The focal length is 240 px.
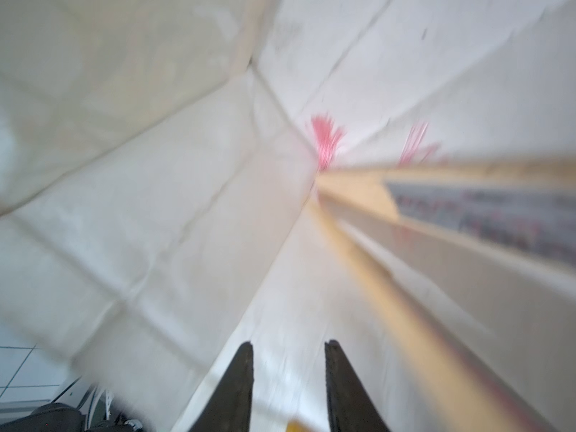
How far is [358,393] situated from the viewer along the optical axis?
6.8 cm

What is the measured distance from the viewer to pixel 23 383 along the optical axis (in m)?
0.511

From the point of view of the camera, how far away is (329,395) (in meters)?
0.085

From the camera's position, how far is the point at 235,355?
84 mm

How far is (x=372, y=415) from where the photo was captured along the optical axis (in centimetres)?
6.1

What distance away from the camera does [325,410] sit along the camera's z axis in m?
0.221
